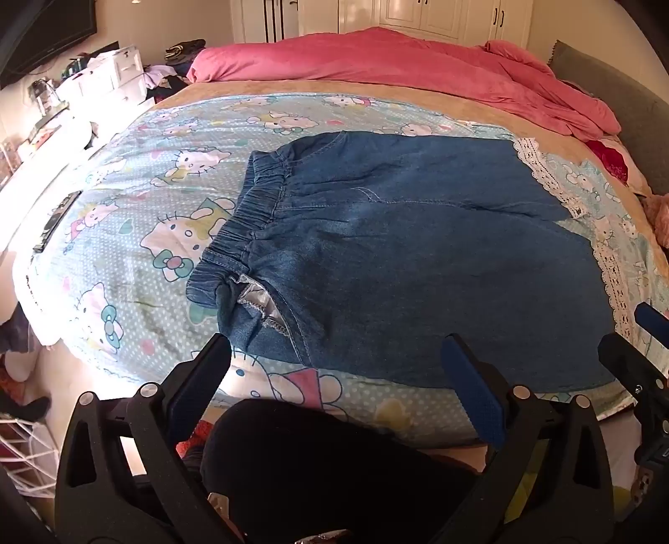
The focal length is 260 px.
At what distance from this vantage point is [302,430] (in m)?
0.14

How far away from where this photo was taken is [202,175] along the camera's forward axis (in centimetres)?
30.5

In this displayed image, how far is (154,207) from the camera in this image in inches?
10.31

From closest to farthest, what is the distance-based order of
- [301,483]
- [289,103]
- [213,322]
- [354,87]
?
[301,483] < [213,322] < [289,103] < [354,87]

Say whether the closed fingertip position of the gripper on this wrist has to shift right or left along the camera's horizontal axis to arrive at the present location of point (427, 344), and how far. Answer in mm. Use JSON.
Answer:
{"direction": "right", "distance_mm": 67}

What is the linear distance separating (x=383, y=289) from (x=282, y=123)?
36.4 cm

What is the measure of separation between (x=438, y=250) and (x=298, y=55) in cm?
73.7

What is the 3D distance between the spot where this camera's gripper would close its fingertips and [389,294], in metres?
0.07

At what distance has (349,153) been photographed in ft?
0.99

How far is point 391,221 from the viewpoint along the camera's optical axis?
0.759 feet

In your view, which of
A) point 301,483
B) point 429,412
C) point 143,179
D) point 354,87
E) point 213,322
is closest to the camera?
point 301,483

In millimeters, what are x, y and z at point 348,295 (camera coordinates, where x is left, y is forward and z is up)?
(-10, 182, -20)

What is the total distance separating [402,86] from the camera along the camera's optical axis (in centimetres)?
60.4

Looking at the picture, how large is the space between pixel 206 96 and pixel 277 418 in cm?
79.0

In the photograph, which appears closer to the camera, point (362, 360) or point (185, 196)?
point (362, 360)

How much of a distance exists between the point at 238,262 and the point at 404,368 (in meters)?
0.14

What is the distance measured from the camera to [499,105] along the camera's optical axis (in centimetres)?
61.4

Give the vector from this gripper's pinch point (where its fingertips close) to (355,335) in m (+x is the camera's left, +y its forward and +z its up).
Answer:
(-0.014, 0.039, -0.011)

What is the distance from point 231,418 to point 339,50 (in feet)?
2.90

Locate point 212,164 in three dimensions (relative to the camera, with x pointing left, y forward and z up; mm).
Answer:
(175, 320, 148)

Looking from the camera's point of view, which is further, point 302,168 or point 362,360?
point 302,168

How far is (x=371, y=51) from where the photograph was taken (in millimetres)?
575

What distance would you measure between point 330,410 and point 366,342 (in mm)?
57

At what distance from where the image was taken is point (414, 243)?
0.22 metres

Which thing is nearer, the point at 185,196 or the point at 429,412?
the point at 429,412

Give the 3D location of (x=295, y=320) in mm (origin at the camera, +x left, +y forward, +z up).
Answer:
(25, 165, -35)

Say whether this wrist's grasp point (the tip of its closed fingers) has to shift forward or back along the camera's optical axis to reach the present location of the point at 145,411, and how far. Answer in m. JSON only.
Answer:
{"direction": "back", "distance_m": 0.078}
